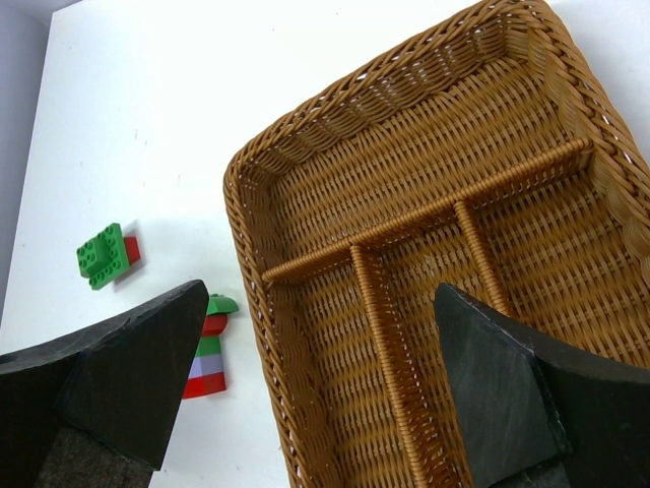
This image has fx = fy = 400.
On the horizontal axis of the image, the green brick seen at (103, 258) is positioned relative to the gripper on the left.
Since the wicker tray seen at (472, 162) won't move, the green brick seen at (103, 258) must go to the right in the image to meet it.
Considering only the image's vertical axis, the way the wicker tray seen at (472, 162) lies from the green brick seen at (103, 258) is up.
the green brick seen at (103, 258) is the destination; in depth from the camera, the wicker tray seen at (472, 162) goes farther
